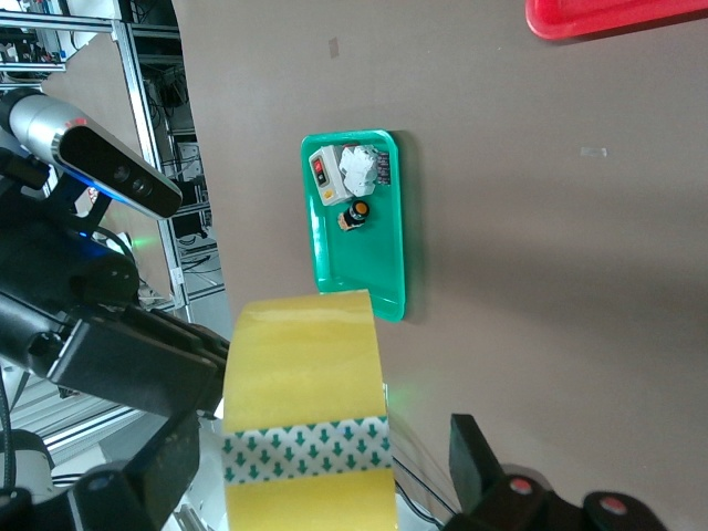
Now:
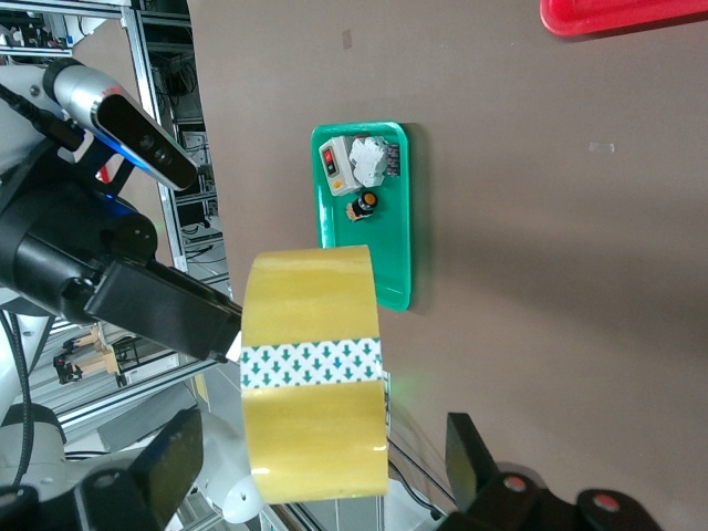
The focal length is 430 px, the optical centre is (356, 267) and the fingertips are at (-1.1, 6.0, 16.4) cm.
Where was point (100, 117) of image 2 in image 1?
[63, 153]
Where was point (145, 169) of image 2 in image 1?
[123, 202]
